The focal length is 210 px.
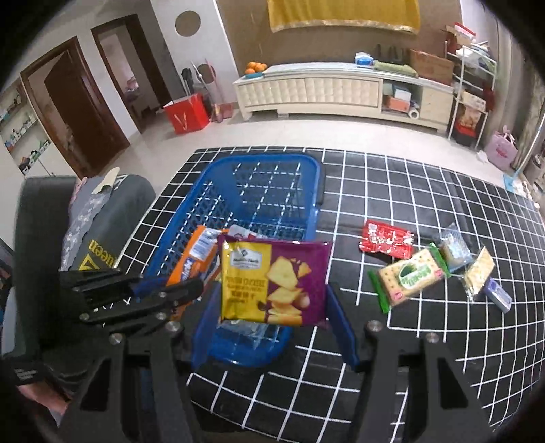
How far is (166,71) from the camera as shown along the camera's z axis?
2.284 m

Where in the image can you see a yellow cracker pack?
(478,273)

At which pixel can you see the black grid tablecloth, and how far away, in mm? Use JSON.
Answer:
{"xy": [408, 190], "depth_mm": 360}

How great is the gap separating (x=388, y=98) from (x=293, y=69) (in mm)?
742

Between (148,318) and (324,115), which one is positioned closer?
(148,318)

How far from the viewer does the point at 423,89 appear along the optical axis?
0.922m

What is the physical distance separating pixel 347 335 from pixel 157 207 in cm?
53.8

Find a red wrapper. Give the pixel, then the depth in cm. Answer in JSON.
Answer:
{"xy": [386, 240], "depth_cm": 30.6}

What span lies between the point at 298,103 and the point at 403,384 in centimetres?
171.5

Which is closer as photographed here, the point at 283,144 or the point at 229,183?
the point at 229,183

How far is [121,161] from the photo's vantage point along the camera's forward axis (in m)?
2.002

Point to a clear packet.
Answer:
(454, 247)

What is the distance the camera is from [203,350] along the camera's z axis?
0.240ft

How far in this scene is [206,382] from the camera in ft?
0.766

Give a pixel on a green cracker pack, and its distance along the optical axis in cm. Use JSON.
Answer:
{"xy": [408, 279], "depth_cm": 25.1}

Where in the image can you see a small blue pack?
(499, 294)

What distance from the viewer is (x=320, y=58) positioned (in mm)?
1266

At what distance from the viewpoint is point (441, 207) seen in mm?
319

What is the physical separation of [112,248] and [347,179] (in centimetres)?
77.6

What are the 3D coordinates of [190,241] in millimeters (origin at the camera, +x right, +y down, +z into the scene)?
(-74, 9, 176)

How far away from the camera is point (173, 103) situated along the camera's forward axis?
5.043 feet

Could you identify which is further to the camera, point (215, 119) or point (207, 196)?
point (215, 119)

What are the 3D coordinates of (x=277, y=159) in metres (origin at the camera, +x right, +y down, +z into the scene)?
(0.006, -0.101, 0.284)
